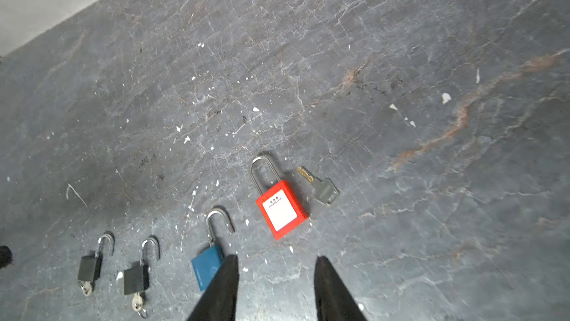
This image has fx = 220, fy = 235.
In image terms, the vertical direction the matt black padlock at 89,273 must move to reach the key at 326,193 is up.
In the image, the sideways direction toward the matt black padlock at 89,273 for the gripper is left.
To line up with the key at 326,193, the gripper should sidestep right.
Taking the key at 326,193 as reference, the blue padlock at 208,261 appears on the left side in the photo.
